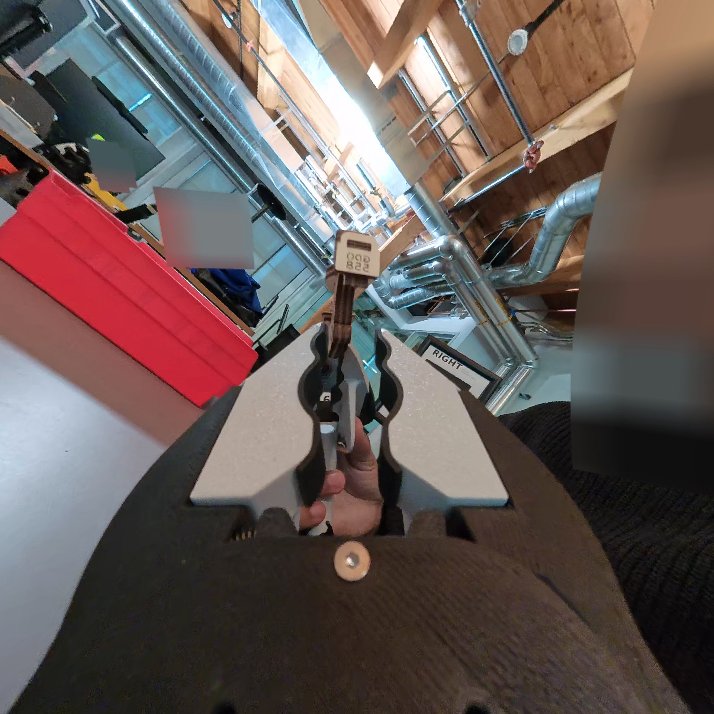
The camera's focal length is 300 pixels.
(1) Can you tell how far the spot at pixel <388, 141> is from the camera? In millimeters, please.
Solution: Roughly 2464 millimeters.
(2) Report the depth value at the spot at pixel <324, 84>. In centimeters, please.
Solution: It's roughly 239.0 centimeters from the lens.
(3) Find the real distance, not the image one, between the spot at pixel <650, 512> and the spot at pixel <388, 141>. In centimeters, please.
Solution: I'd say 293.6 centimeters.
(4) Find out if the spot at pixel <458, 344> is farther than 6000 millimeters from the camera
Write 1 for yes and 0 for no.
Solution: 0
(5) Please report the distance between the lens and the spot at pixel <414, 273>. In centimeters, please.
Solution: Maybe 331.9 centimeters.
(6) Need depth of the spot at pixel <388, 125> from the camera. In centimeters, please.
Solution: Depth: 245.1 centimeters.
